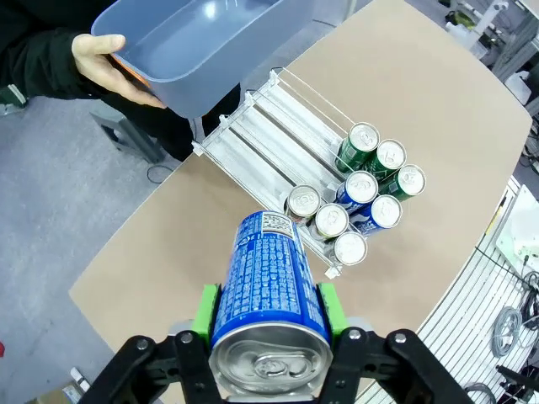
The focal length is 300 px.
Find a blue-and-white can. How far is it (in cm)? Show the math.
Position in the image: (381, 215)
Opposite edges: (369, 204), (387, 228)
Span in the image = √((387 - 369)² + (228 - 204)²) = 30 px
Physical span ≈ 4.6 cm
Distance = focal length · physical span / span in the image = 300 · 4.6 / 30 = 46.0 cm
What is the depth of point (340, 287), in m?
0.563
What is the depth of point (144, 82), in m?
0.293
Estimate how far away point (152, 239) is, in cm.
57.9
